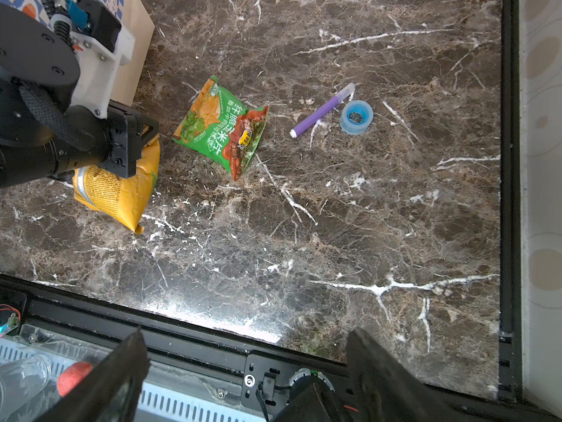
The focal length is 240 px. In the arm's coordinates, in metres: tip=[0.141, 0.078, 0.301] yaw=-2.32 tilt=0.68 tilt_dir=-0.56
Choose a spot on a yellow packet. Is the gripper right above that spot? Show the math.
Yellow packet: at (119, 190)
Where the gripper would land: (275, 281)
Offset right in the image ≈ -0.184 m
Offset up in the image ≈ 0.106 m
Image right, in the arm's axes = (cos(yaw), sin(yaw)) = (cos(-2.32), sin(-2.32)) = (-0.681, -0.732)
Image up, in the arm's axes = (-sin(yaw), cos(yaw)) = (0.732, -0.681)
Move = offset right · image right + offset up · image up = -0.184 · (-0.681, -0.732) + 0.106 · (0.732, -0.681) = (0.203, 0.063) m
New position = tip + move = (0.141, 0.078) + (0.203, 0.063) = (0.344, 0.141) m
Length of the move = √(0.203² + 0.063²) = 0.213 m
Lined up (within 0.02 m)? 0.213 ≥ 0.02, so no
